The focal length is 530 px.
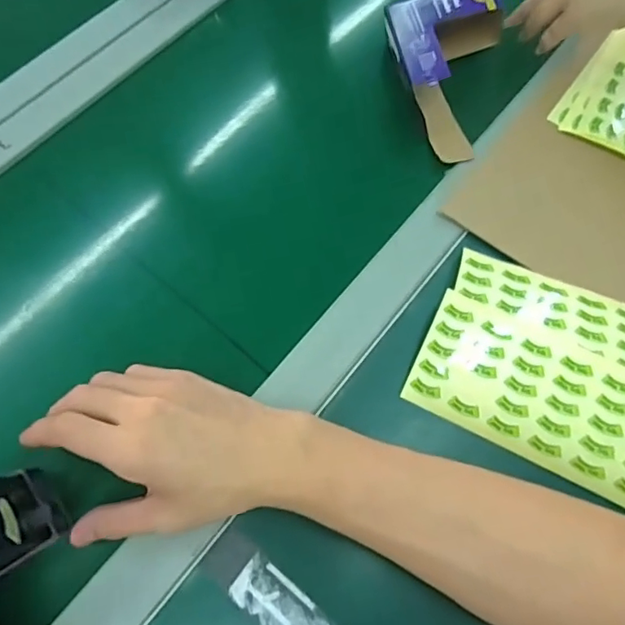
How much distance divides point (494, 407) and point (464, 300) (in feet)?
0.241

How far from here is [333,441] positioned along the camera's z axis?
12.37 inches

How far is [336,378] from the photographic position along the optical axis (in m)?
0.376

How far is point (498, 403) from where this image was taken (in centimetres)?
35.7

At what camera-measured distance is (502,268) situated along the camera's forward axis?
1.291 ft

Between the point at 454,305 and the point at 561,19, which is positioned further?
the point at 561,19

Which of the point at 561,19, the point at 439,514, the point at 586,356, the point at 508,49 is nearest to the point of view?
the point at 439,514

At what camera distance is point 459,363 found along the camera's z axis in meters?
0.363

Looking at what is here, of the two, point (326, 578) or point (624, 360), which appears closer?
point (326, 578)

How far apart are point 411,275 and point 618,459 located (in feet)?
0.562

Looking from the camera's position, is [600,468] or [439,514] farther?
[600,468]

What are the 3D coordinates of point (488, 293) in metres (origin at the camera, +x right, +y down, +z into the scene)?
(0.123, -0.014, 0.381)

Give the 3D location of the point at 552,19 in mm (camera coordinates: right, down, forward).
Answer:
(207, -254, 456)

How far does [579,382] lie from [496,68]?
1.052ft

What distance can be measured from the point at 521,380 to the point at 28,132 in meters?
0.459

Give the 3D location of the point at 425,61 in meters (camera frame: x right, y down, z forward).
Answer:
(0.095, -0.212, 0.438)

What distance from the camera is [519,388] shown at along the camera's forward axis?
1.174ft

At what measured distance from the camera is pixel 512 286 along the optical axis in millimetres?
385

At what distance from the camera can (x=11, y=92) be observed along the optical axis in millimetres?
472

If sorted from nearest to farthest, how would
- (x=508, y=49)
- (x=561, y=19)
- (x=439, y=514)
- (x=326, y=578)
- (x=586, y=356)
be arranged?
(x=439, y=514) → (x=326, y=578) → (x=586, y=356) → (x=561, y=19) → (x=508, y=49)

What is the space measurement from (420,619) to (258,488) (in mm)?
120

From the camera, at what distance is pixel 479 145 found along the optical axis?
17.85 inches

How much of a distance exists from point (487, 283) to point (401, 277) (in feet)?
0.197
